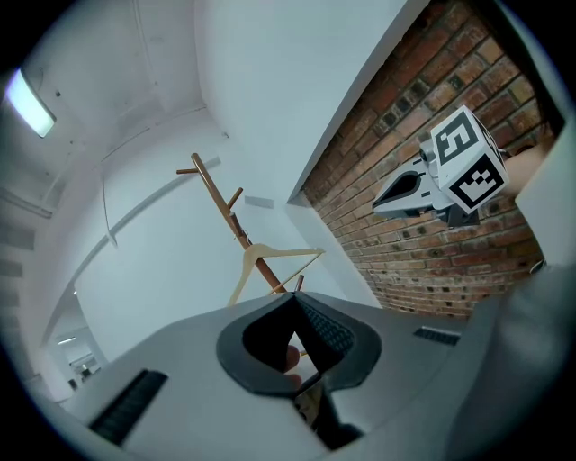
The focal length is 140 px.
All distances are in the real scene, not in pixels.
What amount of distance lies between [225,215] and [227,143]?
0.985 meters

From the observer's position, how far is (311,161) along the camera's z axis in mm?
575

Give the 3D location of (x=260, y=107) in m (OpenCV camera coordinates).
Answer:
(-0.146, -0.615, 0.543)

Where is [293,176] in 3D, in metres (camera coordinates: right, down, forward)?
(0.023, -0.279, 0.696)

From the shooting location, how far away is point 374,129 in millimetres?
366

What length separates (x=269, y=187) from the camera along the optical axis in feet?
3.200

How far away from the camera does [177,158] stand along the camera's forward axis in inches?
35.97

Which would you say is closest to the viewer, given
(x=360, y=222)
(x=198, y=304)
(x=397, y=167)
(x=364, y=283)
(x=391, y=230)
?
(x=397, y=167)

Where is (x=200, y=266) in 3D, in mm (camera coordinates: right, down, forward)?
(-631, 261, 843)

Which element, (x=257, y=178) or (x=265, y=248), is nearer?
(x=265, y=248)

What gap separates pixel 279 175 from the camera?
2.629 ft

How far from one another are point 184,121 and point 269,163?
1.235 metres

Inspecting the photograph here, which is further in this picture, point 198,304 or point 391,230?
point 198,304

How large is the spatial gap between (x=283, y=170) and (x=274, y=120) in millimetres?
271

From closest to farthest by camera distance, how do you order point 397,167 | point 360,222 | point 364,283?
point 397,167, point 360,222, point 364,283

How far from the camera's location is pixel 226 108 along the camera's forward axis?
801 millimetres

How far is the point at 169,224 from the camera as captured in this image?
84.1 centimetres

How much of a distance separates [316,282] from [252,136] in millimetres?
1074

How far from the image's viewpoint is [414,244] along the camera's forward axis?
0.465 m

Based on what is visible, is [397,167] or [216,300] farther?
[216,300]

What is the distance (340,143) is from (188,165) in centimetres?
116.5

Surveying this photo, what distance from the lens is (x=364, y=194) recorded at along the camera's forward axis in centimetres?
56.8

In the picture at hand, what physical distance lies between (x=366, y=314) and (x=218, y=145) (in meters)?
1.433
